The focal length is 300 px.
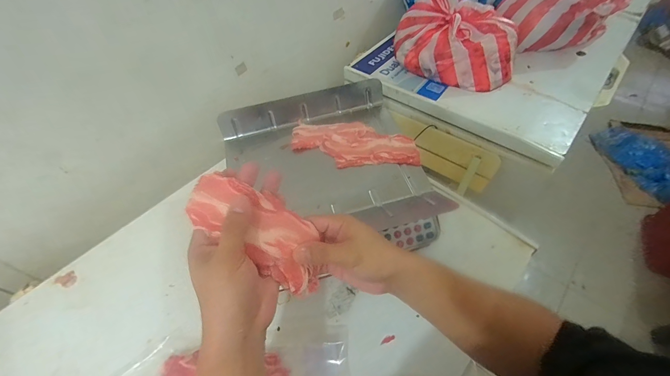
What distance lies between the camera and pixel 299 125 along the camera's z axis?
2.025 ft

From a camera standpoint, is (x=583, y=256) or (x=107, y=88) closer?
(x=107, y=88)

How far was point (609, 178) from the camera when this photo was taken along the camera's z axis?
172.3 centimetres

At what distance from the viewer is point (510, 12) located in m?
0.860

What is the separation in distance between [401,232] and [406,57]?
553 mm

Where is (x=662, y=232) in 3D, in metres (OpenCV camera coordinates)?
(1.393, 0.189, 1.271)

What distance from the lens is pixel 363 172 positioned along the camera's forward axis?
550mm

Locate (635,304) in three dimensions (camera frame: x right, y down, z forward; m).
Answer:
(1.417, 0.552, 1.408)

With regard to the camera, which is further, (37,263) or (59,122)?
(37,263)

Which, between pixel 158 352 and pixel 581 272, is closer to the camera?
pixel 158 352

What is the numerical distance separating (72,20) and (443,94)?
0.819 metres

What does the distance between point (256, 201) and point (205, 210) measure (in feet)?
0.162

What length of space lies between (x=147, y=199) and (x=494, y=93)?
960 mm

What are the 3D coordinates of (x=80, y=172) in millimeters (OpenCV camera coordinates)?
(-529, -32, 621)

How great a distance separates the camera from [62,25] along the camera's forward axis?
502 mm

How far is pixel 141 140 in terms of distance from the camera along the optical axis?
0.708m

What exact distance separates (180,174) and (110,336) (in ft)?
1.369

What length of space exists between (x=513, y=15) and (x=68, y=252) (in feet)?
4.206

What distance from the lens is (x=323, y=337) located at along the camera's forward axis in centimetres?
47.6

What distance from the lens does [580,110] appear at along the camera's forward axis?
776mm

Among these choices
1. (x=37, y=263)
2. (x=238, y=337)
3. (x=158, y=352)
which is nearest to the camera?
(x=238, y=337)

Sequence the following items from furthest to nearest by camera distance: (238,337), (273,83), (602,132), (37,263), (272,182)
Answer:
(602,132) → (273,83) → (37,263) → (272,182) → (238,337)

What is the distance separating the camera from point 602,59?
848 millimetres
